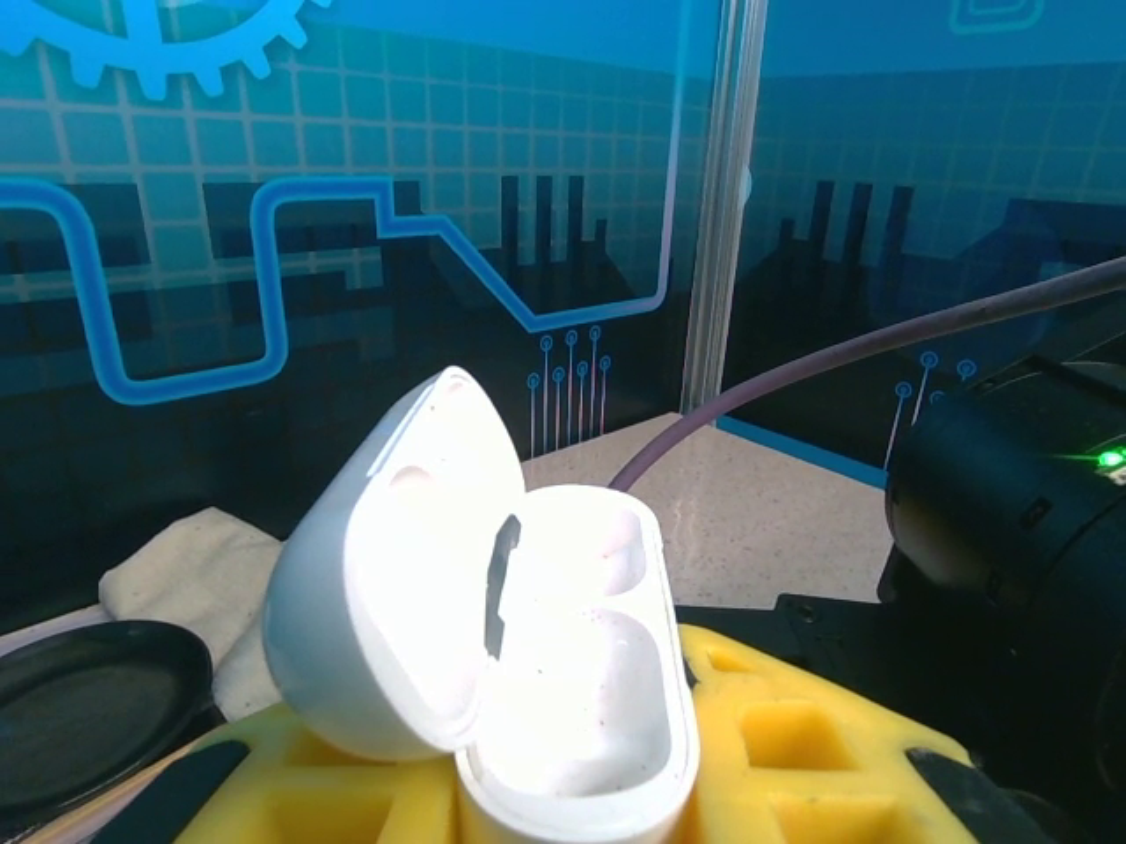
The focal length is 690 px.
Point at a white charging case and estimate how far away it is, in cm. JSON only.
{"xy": [470, 616], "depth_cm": 6.6}
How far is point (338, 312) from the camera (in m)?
0.568
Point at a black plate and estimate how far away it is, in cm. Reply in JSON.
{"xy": [99, 698], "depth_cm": 39.2}
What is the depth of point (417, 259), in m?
0.604
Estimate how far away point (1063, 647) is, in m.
0.101
